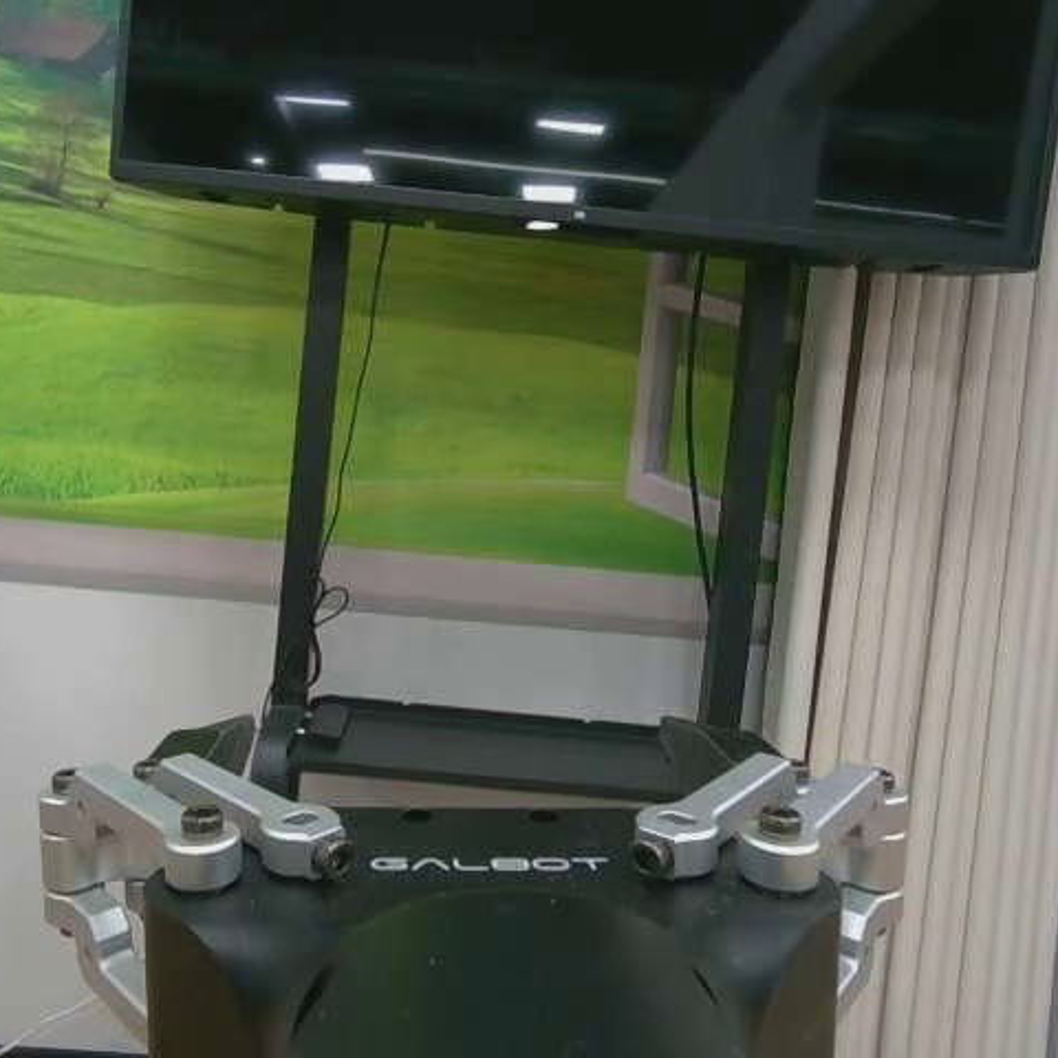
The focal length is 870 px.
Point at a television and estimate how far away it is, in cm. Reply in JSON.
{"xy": [807, 131], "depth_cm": 88.1}
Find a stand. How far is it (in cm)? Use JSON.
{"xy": [362, 737], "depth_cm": 95.7}
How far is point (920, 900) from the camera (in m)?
1.036
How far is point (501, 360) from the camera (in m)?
1.131
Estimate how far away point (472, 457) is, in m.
1.138
